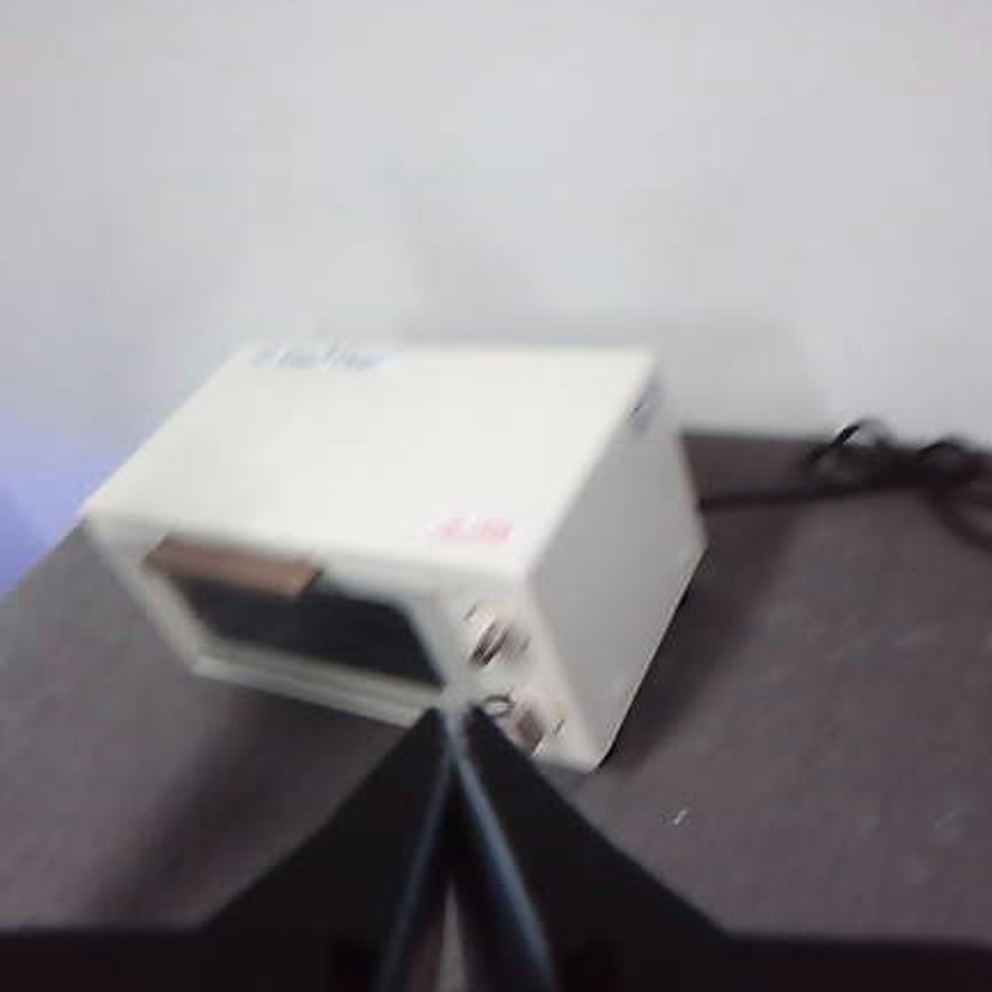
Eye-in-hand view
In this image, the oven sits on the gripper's left.
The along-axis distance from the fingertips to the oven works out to 42.4 cm.
